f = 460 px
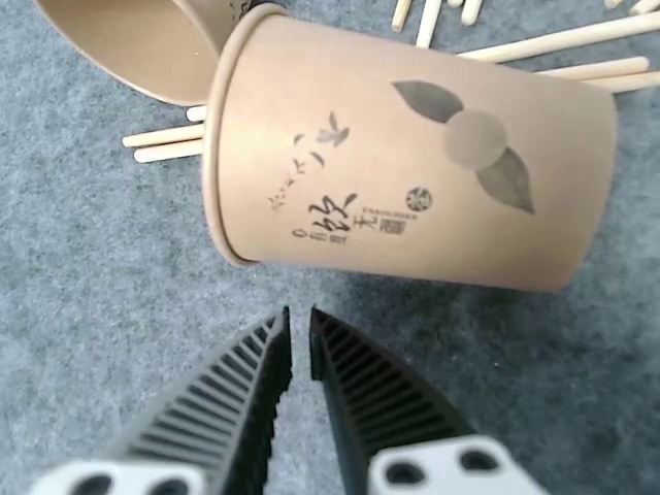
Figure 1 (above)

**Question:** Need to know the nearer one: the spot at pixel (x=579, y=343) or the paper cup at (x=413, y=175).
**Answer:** the paper cup at (x=413, y=175)

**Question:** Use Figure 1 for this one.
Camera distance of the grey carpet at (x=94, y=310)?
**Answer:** 173 mm

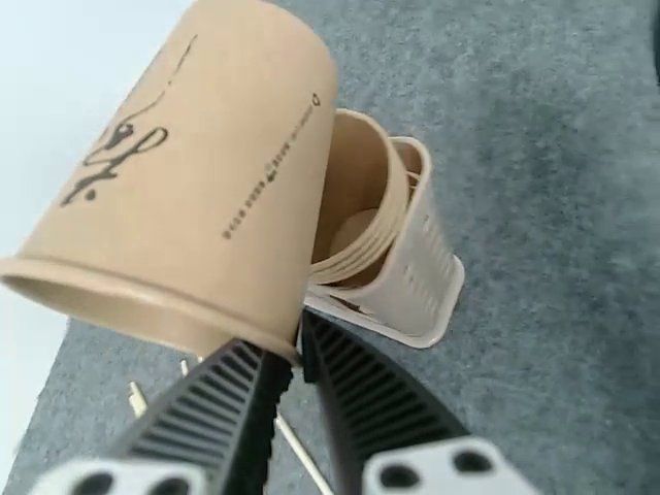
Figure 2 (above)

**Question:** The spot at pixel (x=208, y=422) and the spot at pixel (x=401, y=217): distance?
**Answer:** 128 mm

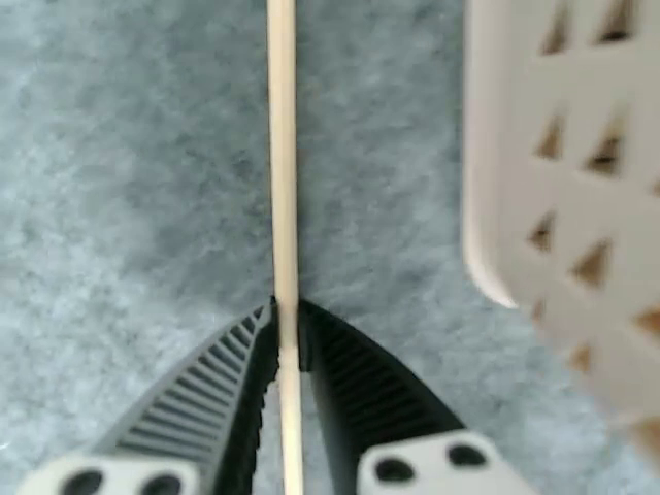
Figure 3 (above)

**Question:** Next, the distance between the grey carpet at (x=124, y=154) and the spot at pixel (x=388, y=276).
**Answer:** 70 mm

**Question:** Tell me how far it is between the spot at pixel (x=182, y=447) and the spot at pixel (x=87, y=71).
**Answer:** 83 mm

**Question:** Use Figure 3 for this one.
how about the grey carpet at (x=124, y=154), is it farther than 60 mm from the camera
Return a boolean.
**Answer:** true

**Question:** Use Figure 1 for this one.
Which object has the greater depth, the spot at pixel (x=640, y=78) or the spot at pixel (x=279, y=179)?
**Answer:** the spot at pixel (x=640, y=78)

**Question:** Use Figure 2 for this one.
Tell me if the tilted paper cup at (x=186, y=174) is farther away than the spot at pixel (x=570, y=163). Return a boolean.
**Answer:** false

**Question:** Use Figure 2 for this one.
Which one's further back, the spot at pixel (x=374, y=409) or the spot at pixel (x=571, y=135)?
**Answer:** the spot at pixel (x=571, y=135)

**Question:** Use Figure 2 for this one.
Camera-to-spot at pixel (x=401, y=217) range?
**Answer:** 194 mm

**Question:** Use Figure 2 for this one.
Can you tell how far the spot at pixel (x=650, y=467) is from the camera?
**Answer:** 258 mm

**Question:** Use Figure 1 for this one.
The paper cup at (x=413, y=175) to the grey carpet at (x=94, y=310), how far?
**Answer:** 137 mm

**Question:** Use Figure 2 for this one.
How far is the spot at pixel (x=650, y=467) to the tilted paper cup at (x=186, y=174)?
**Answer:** 296 mm

